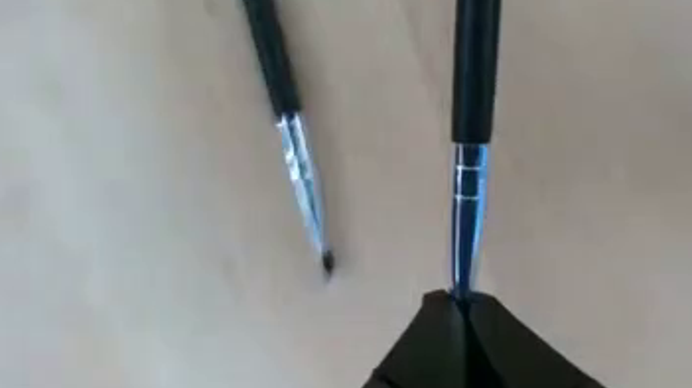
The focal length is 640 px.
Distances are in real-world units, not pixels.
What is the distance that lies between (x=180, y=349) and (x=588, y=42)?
11.6 centimetres

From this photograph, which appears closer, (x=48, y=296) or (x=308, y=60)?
(x=308, y=60)

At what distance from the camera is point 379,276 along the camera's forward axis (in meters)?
0.143

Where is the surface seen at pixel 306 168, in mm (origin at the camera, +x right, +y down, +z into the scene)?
(-8, -5, 138)

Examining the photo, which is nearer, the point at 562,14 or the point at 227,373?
the point at 562,14

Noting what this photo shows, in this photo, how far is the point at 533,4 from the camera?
0.120 meters

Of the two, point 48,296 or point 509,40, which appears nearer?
point 509,40

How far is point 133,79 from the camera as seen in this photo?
0.461 feet

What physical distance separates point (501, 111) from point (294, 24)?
1.76 inches

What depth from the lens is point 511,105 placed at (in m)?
0.126

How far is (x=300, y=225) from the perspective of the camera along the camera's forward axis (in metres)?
0.143

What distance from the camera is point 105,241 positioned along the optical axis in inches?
6.05

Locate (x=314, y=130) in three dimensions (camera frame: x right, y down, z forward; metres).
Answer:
(-0.006, -0.013, 0.136)

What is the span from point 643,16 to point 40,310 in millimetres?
152

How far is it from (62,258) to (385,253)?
78 mm

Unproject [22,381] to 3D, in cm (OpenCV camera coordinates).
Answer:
(-8.3, 4.9, 17.2)

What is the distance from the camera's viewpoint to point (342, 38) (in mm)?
129

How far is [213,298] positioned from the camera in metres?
0.153

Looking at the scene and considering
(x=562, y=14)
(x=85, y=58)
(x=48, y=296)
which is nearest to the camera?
(x=562, y=14)

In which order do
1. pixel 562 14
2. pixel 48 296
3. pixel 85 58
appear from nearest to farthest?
pixel 562 14
pixel 85 58
pixel 48 296

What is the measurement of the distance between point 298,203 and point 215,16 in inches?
1.65

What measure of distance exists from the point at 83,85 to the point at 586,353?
125mm

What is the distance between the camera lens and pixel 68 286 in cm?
16.0
